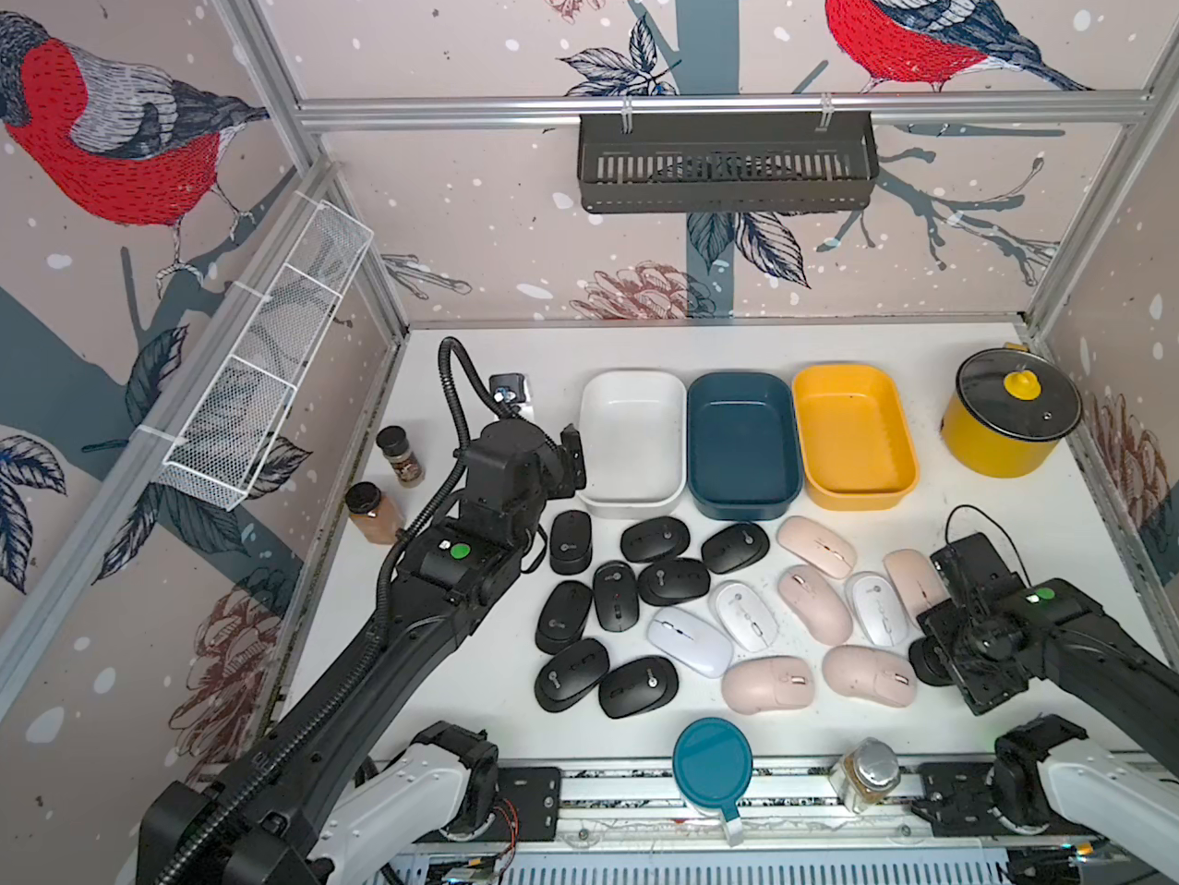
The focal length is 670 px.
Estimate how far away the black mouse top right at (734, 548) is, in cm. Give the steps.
Physical span ≈ 10.1 cm
Edge pixels: (700, 559), (769, 536)
Span in the image = √((769 - 700)² + (559 - 536)²) = 73 px
Depth = focal length · physical span / span in the image = 670 · 10.1 / 73 = 92.7 cm
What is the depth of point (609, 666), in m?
0.824
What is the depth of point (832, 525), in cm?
96.8
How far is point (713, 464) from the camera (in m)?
1.017
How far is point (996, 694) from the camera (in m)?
0.735
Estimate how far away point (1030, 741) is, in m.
0.660
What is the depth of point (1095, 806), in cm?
58.0
